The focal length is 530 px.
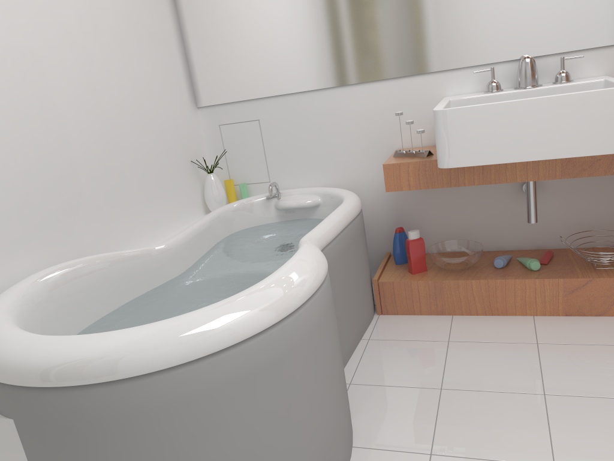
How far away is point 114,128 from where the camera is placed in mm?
2221

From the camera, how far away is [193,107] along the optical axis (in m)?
2.81

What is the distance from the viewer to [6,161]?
1.73m

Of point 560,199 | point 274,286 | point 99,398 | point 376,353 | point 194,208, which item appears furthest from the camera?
point 194,208

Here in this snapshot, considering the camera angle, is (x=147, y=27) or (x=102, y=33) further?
(x=147, y=27)

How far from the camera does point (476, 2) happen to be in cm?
226

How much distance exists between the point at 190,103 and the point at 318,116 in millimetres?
684

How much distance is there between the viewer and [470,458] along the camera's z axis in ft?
5.03

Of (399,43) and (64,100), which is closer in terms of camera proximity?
(64,100)

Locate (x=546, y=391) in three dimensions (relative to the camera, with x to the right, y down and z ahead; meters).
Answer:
(0.80, 0.53, 1.77)

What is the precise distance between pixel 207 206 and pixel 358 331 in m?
1.13

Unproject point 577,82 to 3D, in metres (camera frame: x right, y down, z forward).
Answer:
(1.08, -0.59, 2.13)

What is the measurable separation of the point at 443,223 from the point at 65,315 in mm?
1740

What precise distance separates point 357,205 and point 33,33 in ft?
4.55

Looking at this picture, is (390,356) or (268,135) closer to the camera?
(390,356)

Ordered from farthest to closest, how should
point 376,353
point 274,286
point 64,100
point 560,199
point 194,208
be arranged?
point 194,208 > point 560,199 > point 376,353 > point 64,100 > point 274,286

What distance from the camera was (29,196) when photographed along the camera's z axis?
1.81 metres

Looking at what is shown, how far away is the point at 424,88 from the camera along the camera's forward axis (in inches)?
96.4

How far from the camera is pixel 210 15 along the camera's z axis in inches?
105

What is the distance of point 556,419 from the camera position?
5.35 ft

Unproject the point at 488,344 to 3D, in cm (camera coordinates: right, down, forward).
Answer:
(72, 45, 210)

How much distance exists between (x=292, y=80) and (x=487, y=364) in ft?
5.20

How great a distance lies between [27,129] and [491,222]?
200 cm
